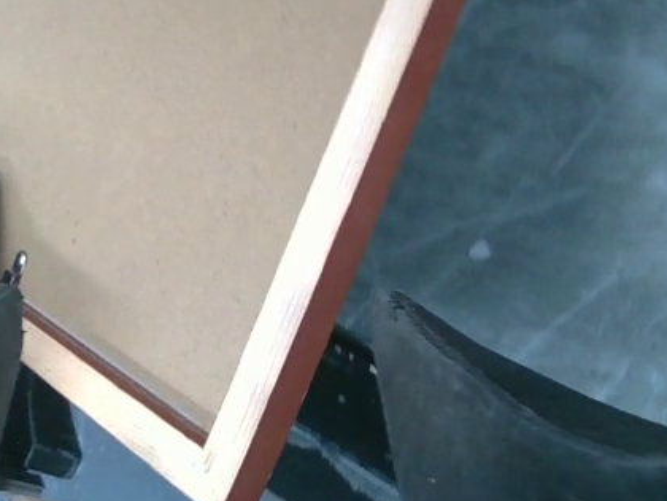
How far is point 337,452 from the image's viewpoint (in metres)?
0.414

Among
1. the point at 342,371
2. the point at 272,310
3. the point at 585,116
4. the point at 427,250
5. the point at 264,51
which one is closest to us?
the point at 272,310

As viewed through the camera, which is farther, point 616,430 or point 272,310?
point 272,310

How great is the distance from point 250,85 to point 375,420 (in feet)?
0.759

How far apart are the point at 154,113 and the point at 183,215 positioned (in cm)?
4.3

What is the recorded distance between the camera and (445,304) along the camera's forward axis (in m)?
0.366

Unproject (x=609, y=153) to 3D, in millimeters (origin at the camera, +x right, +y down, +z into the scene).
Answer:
(116, -42, 315)

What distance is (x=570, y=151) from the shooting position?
12.67 inches

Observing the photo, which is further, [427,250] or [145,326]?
[427,250]

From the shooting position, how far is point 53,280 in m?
0.263

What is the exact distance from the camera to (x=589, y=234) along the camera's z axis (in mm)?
327

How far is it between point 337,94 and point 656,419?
220mm

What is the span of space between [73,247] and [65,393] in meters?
0.057

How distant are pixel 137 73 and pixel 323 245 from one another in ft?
0.372

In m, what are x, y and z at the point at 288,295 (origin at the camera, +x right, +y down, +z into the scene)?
(-0.014, 0.013, 0.203)

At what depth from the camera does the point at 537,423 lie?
0.080m

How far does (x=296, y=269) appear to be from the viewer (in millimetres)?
203

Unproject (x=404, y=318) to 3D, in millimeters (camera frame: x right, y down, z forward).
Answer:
(12, 12, 124)

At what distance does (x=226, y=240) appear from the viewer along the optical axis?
0.229 metres

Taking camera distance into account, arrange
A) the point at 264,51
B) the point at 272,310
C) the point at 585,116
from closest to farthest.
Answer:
1. the point at 272,310
2. the point at 264,51
3. the point at 585,116

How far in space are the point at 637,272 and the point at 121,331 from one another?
0.222m

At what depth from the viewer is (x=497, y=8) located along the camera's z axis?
31.9 cm

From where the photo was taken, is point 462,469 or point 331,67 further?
point 331,67
